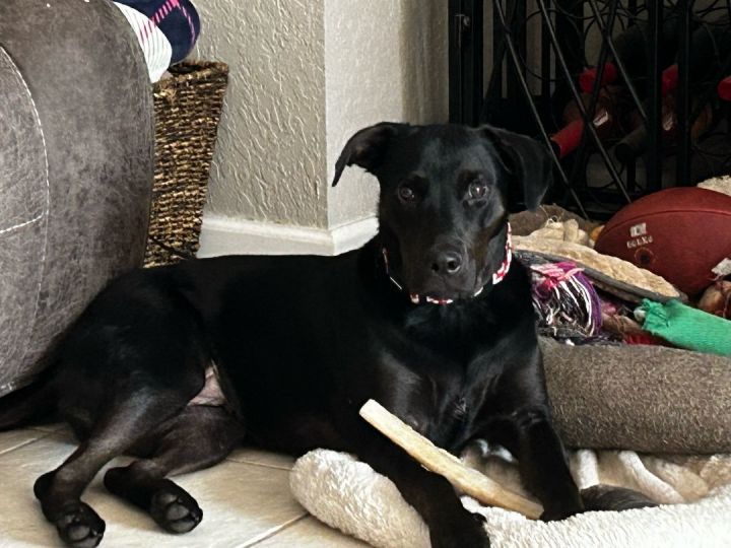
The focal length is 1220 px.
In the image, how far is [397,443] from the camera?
79.6 inches

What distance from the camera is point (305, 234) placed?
3.36 m

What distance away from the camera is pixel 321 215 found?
11.0 ft

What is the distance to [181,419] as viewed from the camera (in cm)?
236

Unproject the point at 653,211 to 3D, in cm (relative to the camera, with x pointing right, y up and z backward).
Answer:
(69, 15, -292)

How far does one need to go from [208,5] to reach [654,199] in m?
1.33

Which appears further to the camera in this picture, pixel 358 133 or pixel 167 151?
pixel 167 151

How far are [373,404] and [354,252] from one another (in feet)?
1.38

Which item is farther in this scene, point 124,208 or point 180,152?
point 180,152

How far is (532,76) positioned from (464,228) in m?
1.84

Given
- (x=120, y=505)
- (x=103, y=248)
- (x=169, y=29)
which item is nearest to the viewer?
(x=120, y=505)

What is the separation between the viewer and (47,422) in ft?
8.57

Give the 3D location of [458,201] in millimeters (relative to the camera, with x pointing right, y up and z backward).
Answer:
(159, 124, -2092)

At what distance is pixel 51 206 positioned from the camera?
94.1 inches

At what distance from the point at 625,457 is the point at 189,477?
80 centimetres

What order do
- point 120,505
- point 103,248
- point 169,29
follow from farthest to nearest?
point 169,29, point 103,248, point 120,505

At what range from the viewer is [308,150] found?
3.30m

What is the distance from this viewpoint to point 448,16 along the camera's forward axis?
354cm

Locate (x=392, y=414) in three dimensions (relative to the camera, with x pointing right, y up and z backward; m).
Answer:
(0.05, -0.24, -2.08)

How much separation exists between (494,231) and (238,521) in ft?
2.19

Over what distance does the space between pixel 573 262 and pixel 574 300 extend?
0.42 feet

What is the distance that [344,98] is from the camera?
10.8ft

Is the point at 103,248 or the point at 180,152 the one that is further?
the point at 180,152
